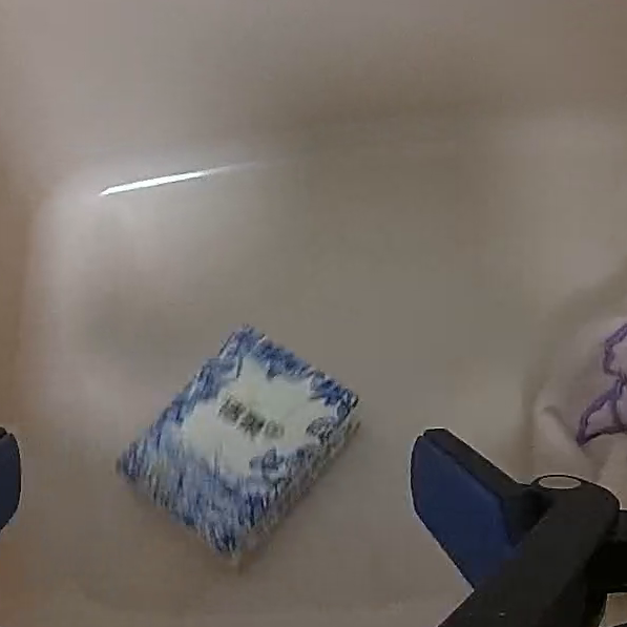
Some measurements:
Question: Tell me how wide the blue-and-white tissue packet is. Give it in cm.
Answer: 6.3

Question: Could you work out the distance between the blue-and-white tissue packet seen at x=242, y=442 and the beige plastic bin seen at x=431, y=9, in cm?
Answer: 15.4

